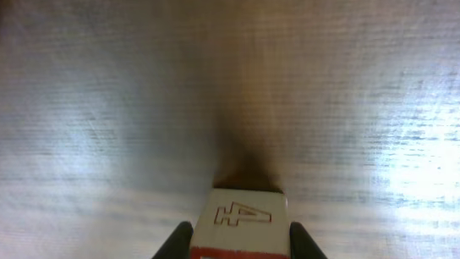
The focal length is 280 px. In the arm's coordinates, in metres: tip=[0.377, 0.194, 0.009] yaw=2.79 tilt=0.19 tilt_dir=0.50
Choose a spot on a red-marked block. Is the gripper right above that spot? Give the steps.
Red-marked block: at (239, 244)
Spot straight below the gripper: (243, 200)
Offset right in the picture ≈ 0.003 m
Offset up in the picture ≈ 0.016 m, ignoring height (the point only appears below the landing spot because of the viewpoint)
Picture right, in the arm's axes = (cos(yaw), sin(yaw)) = (cos(2.79), sin(2.79)) = (-0.939, 0.344)
Picture up, in the arm's axes = (-sin(yaw), cos(yaw)) = (-0.344, -0.939)
Move = offset right * picture right + offset up * picture up = 0.003 * (-0.939, 0.344) + 0.016 * (-0.344, -0.939) = (-0.008, -0.014) m
New position = tip + move = (0.377, 0.194) + (-0.008, -0.014) = (0.369, 0.180) m
Distance to move = sqrt((-0.008)^2 + (-0.014)^2) = 0.016 m
Lined up (within 0.02 m)? 0.016 < 0.02, so yes
